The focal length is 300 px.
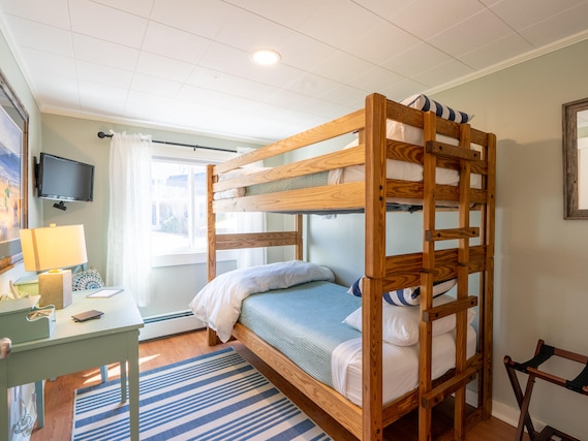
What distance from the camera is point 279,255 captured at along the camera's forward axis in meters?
4.14

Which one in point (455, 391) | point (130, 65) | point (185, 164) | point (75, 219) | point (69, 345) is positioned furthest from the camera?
point (185, 164)

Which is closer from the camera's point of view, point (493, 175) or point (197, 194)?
point (493, 175)

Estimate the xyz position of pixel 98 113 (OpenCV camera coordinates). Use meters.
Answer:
(-1.87, -1.03, 2.93)

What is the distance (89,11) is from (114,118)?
1768 millimetres

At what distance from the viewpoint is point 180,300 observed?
3.49m

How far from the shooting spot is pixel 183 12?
1492 mm

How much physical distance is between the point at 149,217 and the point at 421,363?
9.26 ft

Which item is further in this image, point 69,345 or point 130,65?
point 130,65

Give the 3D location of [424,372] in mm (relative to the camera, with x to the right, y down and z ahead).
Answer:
(656, 764, 1529)

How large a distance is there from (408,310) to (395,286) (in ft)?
1.28

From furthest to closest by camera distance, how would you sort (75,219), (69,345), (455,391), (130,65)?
(75,219)
(130,65)
(455,391)
(69,345)

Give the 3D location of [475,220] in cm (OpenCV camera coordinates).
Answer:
(132, 0, 219)

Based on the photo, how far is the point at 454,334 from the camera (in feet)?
5.81

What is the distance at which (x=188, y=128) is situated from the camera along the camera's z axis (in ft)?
11.2

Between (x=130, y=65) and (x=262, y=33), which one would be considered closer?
(x=262, y=33)

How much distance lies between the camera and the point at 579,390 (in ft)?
4.55

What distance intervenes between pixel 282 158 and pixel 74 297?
2857mm

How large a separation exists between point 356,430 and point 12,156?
7.75 feet

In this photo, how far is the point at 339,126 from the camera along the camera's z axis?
142 centimetres

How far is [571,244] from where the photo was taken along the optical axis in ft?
5.55

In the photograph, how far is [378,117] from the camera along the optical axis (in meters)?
1.27

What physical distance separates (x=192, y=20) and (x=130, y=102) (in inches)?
57.4
